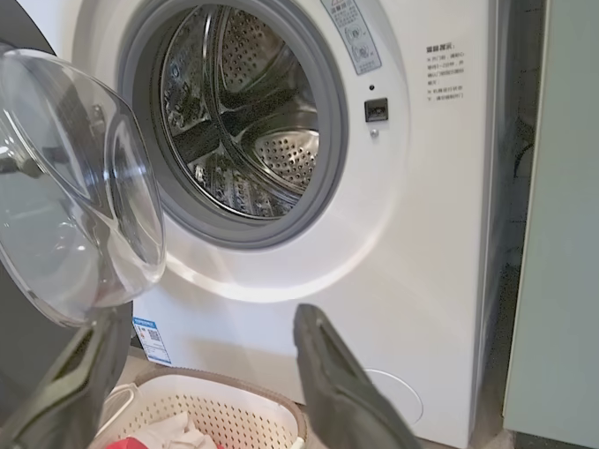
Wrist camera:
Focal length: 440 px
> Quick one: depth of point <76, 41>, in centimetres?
55 centimetres.
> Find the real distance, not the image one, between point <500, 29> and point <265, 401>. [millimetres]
488 millimetres.
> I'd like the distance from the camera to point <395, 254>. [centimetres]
52 centimetres.
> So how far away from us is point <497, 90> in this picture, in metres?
0.42 metres.
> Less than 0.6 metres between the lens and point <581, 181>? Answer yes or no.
Yes.
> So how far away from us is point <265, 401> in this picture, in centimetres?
58 centimetres.
